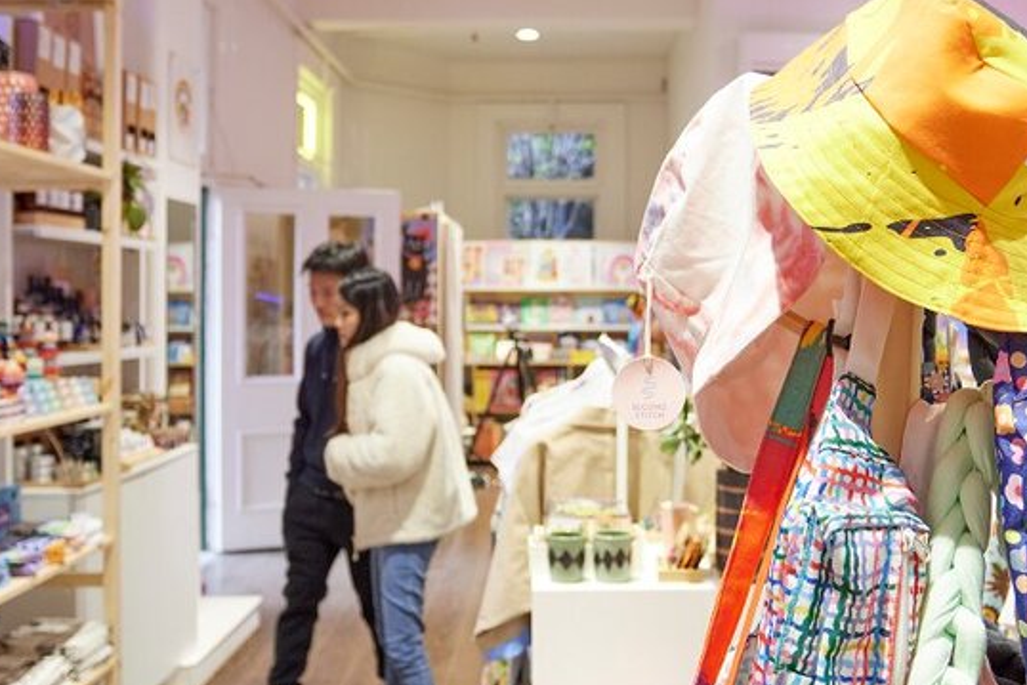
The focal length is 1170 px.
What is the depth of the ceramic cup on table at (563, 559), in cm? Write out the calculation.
Opposite edges: (565, 529), (565, 582)
Real size ≈ 10.0 cm
Size in the image = 582 - 529 = 53 px
Depth = focal length * real size / size in the image = 1170 * 10.0 / 53 = 220.8 cm
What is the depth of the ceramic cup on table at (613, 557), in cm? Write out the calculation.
Opposite edges: (613, 526), (613, 581)
Real size ≈ 10.6 cm
Size in the image = 581 - 526 = 55 px
Depth = focal length * real size / size in the image = 1170 * 10.6 / 55 = 225.5 cm
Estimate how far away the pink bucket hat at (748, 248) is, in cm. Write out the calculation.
Opposite edges: (753, 72), (745, 472)
Real size ≈ 36.9 cm
Size in the image = sqrt((753 - 745)^2 + (472 - 72)^2) = 400 px
Depth = focal length * real size / size in the image = 1170 * 36.9 / 400 = 107.9 cm
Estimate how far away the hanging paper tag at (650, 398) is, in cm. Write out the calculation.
Opposite edges: (649, 354), (649, 431)
Real size ≈ 10.5 cm
Size in the image = 431 - 354 = 77 px
Depth = focal length * real size / size in the image = 1170 * 10.5 / 77 = 159.5 cm
